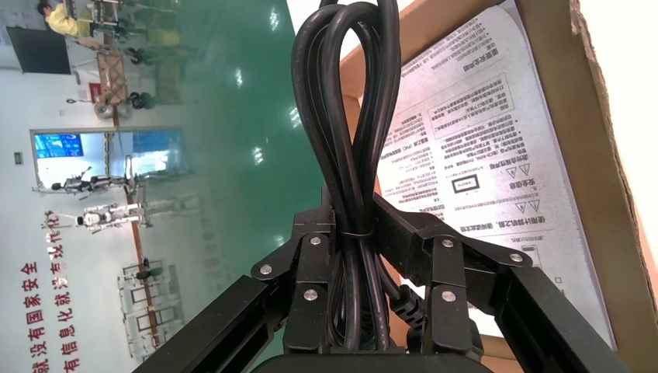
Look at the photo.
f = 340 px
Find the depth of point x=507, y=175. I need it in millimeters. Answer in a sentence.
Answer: The estimated depth of point x=507, y=175 from the camera is 208 millimetres.
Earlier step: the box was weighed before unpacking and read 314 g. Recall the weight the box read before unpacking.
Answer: 314 g
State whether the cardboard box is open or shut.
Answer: Open
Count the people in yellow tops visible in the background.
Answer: One
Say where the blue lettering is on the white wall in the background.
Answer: The wall lettering is red, not blue.
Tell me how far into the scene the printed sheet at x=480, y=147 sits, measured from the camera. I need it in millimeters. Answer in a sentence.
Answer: Relative to the camera, the printed sheet at x=480, y=147 sits at a depth of 219 millimetres.
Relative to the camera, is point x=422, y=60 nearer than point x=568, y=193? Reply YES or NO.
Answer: NO
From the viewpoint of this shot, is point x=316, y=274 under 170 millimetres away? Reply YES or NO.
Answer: YES
